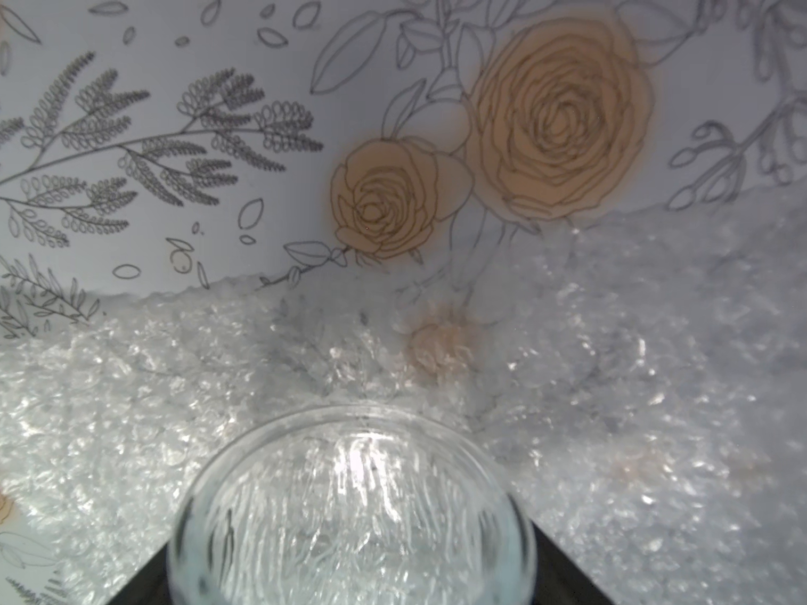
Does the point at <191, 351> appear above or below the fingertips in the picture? above
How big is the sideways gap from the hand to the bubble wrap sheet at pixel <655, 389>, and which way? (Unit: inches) 3.2 to the right
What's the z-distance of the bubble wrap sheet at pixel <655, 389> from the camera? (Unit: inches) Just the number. 3.8
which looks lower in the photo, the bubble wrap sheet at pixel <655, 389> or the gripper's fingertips the gripper's fingertips
